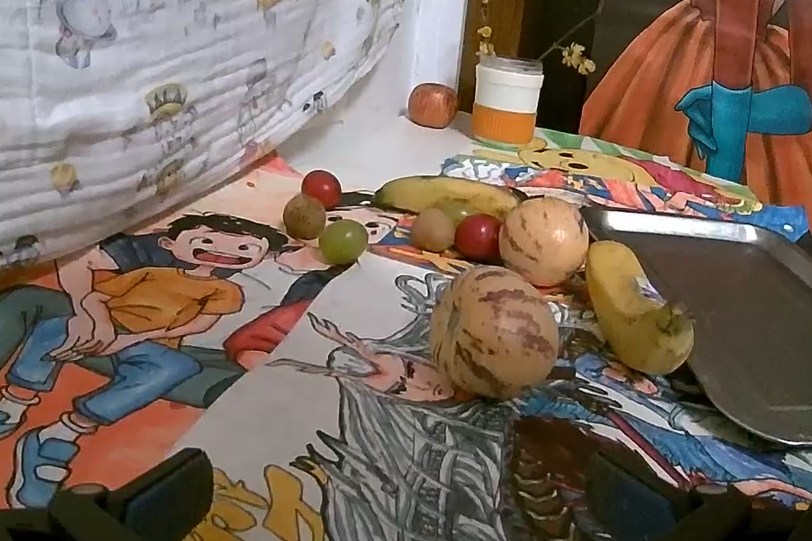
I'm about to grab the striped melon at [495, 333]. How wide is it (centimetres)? Approx. 5.1 centimeters
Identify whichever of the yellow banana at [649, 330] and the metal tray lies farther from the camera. The metal tray
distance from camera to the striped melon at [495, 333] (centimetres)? Approx. 21.2 centimeters
